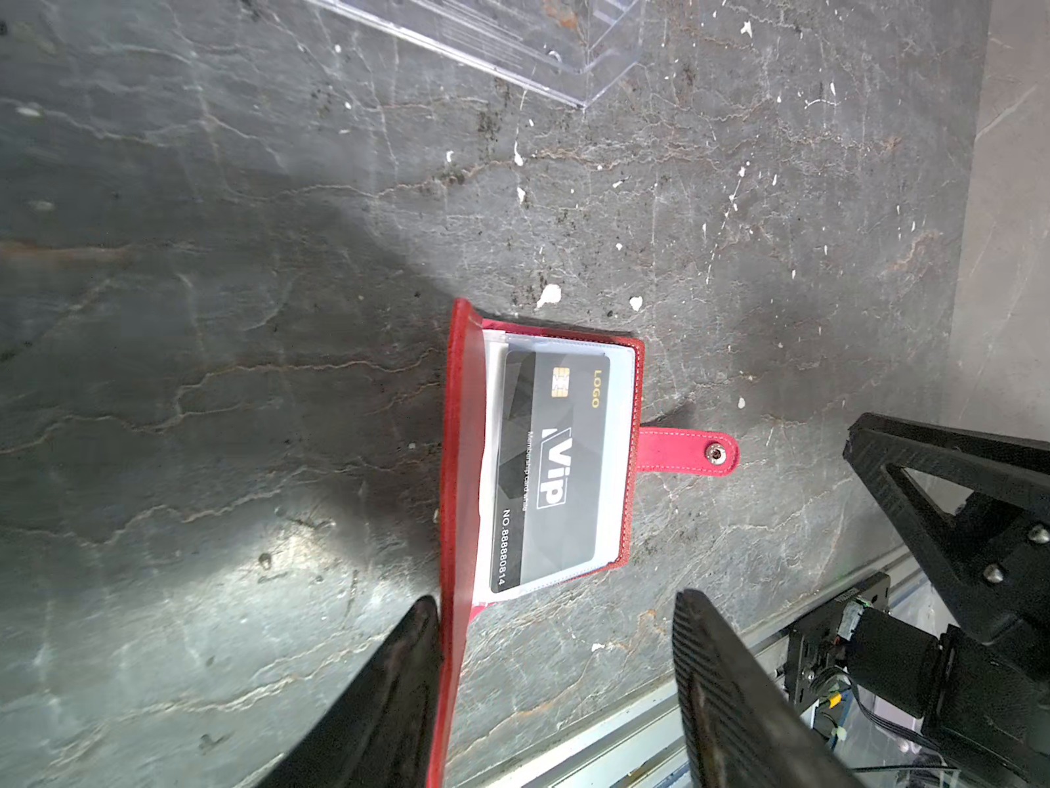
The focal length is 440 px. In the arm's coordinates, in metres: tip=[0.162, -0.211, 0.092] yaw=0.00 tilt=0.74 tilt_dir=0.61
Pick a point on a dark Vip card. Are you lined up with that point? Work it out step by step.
Dark Vip card: pixel (553, 470)
Going straight down, the gripper lands at: (420, 511)
Offset right in the picture ≈ 0.052 m
Offset up in the picture ≈ 0.007 m
Picture right, in the arm's axes = (cos(yaw), sin(yaw)) = (cos(0.00), sin(0.00)) = (1.000, 0.000)
Picture up, in the arm's axes = (-sin(yaw), cos(yaw)) = (0.000, 1.000)
Move = offset right × picture right + offset up × picture up = 0.052 × (1.000, 0.000) + 0.007 × (0.000, 1.000) = (0.052, 0.007) m
Goal = tip + move = (0.162, -0.211) + (0.052, 0.007) = (0.214, -0.204) m
Distance to move = √(0.052² + 0.007²) = 0.052 m
Lined up (within 0.02 m)? 0.052 ≥ 0.02, so no
